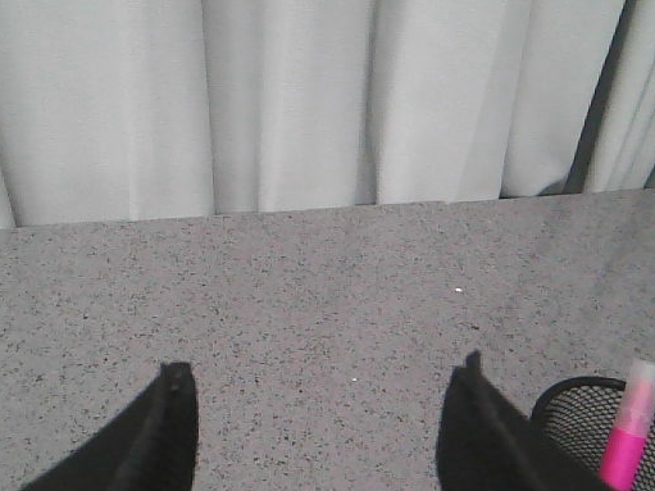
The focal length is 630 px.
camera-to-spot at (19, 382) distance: 15 inches
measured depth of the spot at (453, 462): 4 inches
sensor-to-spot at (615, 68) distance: 24 inches
